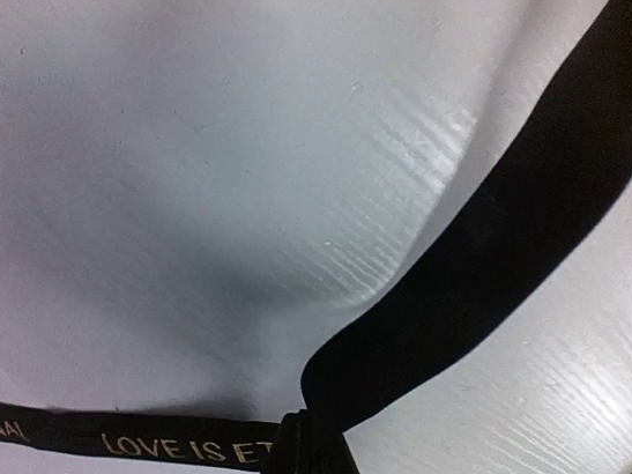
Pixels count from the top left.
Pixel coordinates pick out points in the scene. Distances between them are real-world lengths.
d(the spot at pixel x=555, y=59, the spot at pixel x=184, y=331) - 12.3cm
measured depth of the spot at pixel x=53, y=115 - 8.6cm
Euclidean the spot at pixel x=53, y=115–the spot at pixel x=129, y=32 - 3.1cm
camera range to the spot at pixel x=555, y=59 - 7.9cm
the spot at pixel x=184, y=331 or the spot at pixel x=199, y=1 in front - The spot at pixel x=199, y=1
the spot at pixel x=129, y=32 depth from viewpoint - 7.9cm
